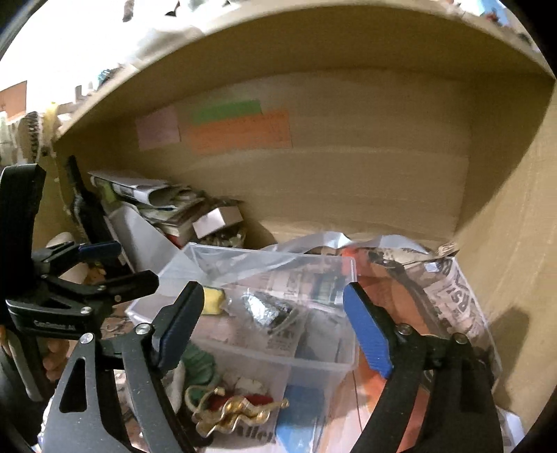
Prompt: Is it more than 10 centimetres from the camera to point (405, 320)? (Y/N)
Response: Y

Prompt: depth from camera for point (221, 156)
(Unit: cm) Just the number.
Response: 39.3

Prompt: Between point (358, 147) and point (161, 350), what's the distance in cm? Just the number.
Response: 34.7

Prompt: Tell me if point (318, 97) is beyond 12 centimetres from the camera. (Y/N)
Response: Y

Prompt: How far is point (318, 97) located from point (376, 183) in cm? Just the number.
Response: 17.0

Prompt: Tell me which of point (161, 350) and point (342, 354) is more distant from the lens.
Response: point (342, 354)

